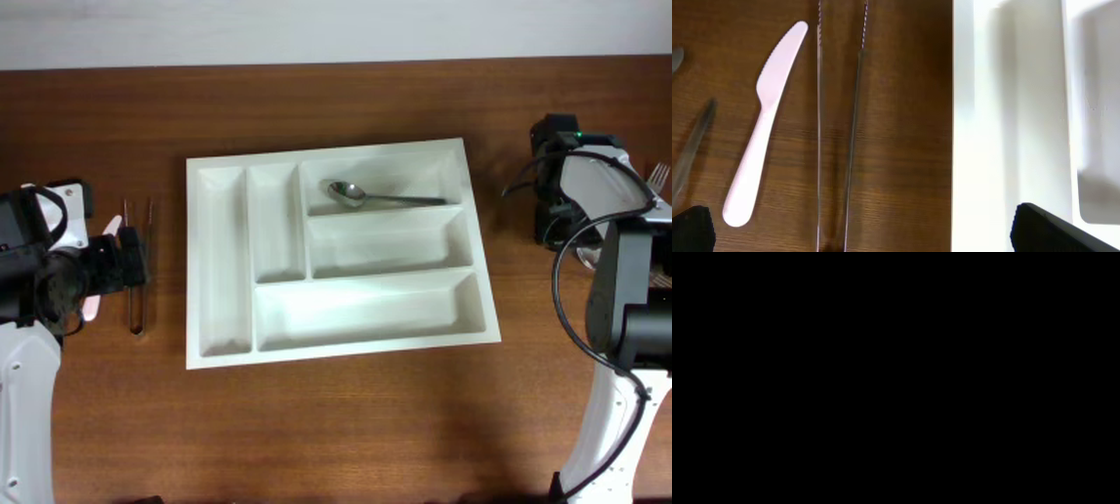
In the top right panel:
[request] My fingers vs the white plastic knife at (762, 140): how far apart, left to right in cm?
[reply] 8.1 left
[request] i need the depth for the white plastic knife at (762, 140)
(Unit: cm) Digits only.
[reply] 25.1
